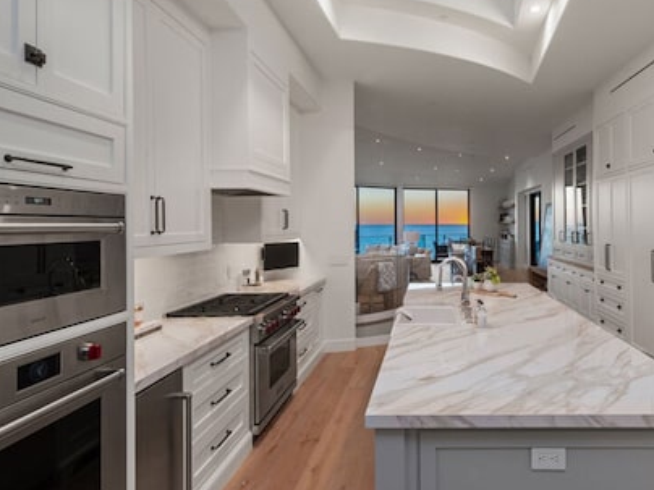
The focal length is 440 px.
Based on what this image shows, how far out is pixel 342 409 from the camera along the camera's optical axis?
352 cm

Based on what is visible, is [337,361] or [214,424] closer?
[214,424]

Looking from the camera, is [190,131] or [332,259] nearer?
[190,131]

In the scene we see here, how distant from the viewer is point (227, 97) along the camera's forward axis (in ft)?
9.36

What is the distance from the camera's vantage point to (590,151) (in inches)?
203

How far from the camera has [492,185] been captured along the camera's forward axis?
50.0 ft

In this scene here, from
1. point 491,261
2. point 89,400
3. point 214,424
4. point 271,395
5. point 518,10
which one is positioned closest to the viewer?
point 89,400

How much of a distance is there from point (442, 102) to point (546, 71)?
1491mm

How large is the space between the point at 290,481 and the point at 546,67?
4.21m

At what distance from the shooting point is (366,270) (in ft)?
18.4

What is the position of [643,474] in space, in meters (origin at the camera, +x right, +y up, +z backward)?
(0.92, -0.67, -1.22)

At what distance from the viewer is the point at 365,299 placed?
5527 mm

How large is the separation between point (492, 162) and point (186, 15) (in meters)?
9.77

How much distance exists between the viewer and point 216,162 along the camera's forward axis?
9.36ft

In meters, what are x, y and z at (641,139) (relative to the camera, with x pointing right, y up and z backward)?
(2.87, 0.96, -3.67)

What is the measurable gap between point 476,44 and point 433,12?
0.63m

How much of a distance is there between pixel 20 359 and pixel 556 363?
1.66m

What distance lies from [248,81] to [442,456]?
2426 mm

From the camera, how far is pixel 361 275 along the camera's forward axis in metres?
5.58

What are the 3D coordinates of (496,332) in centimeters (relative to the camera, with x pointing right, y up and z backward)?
(82, -42, -208)

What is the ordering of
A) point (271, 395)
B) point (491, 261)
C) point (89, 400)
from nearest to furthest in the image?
1. point (89, 400)
2. point (271, 395)
3. point (491, 261)

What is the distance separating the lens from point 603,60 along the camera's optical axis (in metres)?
3.90

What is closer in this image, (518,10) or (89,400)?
(89,400)
